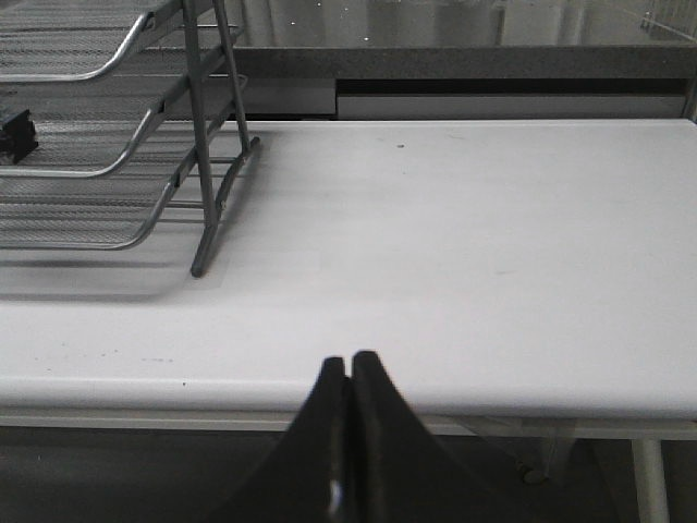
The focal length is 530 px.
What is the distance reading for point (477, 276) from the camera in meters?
0.432

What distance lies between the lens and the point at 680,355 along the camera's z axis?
356 mm

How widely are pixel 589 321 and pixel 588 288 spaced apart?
1.64 inches

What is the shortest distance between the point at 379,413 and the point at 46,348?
1.149 feet

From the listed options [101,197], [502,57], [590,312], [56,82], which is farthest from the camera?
[502,57]

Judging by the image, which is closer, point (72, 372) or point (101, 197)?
point (72, 372)

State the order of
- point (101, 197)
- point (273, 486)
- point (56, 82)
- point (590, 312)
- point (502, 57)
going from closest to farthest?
point (273, 486) → point (56, 82) → point (590, 312) → point (101, 197) → point (502, 57)

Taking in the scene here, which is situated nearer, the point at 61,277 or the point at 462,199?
the point at 61,277

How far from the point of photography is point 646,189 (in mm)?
556

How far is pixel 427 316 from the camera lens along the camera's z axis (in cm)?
39.0

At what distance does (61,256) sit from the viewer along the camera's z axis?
45.7cm

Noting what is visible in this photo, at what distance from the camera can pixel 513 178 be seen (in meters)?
0.579

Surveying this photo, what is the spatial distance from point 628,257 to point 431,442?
43.8cm

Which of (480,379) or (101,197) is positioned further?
(101,197)

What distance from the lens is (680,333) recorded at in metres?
0.374

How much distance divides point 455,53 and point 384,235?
31.7 cm

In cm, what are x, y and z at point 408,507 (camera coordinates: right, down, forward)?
(0.7, 3.0, 6.2)

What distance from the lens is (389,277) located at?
0.432 meters

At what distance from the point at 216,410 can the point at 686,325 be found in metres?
0.328

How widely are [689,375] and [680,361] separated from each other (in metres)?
0.012

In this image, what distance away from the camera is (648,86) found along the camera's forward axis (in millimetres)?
699

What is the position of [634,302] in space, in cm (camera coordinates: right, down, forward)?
(21.5, 4.0, 40.3)

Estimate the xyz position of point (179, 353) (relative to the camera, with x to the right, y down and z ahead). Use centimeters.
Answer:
(-11.1, 7.0, 36.0)
